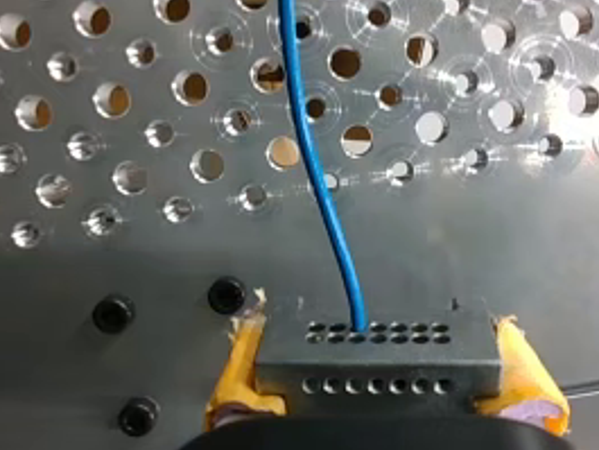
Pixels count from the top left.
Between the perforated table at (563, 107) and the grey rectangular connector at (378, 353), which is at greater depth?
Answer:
the perforated table
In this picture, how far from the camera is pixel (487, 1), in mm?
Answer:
173 mm
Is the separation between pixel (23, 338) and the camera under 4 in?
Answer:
no
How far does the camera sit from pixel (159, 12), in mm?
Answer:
178 mm
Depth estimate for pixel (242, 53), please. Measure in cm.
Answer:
17.8 cm
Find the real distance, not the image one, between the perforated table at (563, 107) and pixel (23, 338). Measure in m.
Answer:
0.158 m
